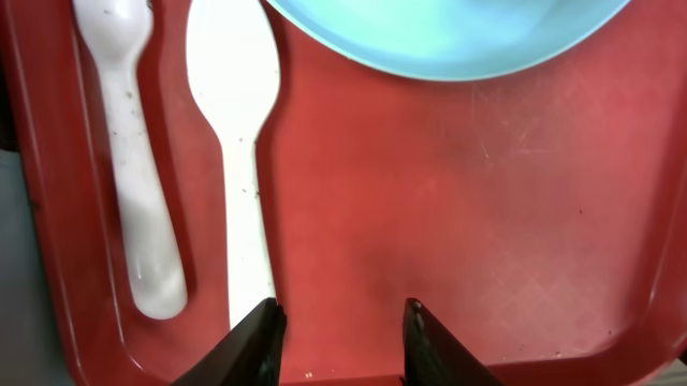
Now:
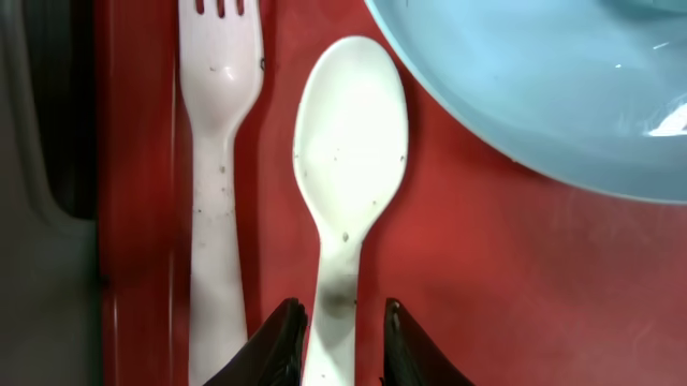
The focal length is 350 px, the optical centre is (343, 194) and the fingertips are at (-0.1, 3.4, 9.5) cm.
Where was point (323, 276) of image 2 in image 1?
[228, 173]
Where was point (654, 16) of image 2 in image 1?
out of view
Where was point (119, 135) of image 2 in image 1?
[28, 72]
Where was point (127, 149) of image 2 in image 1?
[37, 85]
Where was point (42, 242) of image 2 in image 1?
out of view
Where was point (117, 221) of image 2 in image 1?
[40, 150]
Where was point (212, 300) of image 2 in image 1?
[140, 213]
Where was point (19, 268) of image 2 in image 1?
out of view
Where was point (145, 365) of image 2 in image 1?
[88, 280]
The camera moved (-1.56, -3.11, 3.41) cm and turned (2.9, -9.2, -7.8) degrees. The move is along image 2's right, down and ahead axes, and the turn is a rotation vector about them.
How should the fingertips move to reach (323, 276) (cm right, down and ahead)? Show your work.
Same point in image 1: (228, 173)
Lens distortion: small
Corrected for the turn = (228, 173) rotated by (-2.9, 9.2, 7.8) degrees = (290, 180)
Disparity in y = 180 - 276 = -96 px
Pixels from centre = 180 - 194 = -14 px
Depth = (focal length * move down - pixels from centre * move ahead) / disparity = (350 * (-3.11) - (-14) * 3.41) / (-96) = (-1088.5 - (-47.74)) / (-96) = -1040.76 / (-96) = 10.8 cm
Right of the camera = (x - centre x) * depth / focal length = (323 - 343) * 10.8 / 350 = -0.6 cm
Down from the camera = (y - centre y) * depth / focal length = (276 - 194) * 10.8 / 350 = 2.5 cm
Offset = (right, down, depth) - fingertips = (-0.6, 2.5, 10.8) - (-0.1, 3.4, 9.5) = (-0.5, -0.9, 1.3) cm
Would closing now pinch that exact spot? no
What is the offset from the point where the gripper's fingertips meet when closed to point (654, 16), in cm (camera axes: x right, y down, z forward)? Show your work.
Same point in image 1: out of view, so can't triangulate
Estimated depth ~ 9.5 cm
Right of the camera = (x - centre x) * depth / focal length = (654 - 343) * 9.5 / 350 = 8.4 cm
Down from the camera = (y - centre y) * depth / focal length = (16 - 194) * 9.5 / 350 = -4.8 cm
Offset = (right, down, depth) - fingertips = (8.4, -4.8, 9.5) - (-0.1, 3.4, 9.5) = (8.5, -8.2, 0.0) cm
Would closing now pinch that exact spot? no
